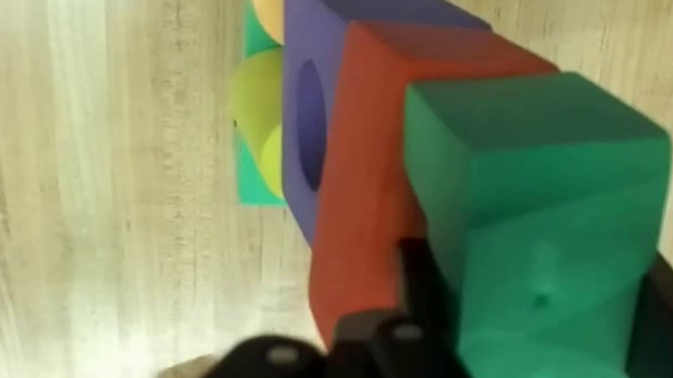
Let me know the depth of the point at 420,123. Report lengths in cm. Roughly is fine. About 15cm.
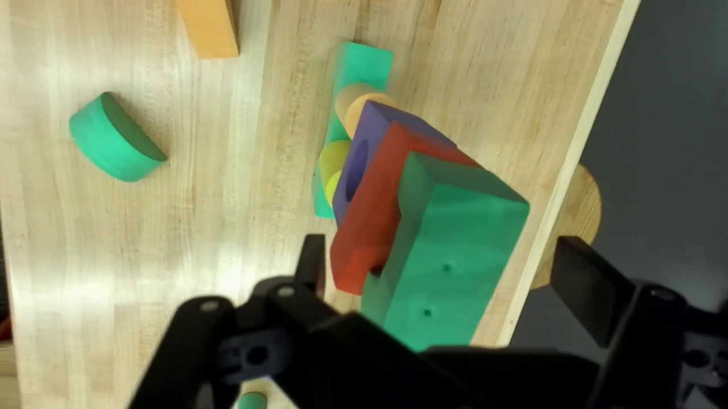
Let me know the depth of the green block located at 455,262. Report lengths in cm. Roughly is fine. About 15cm.
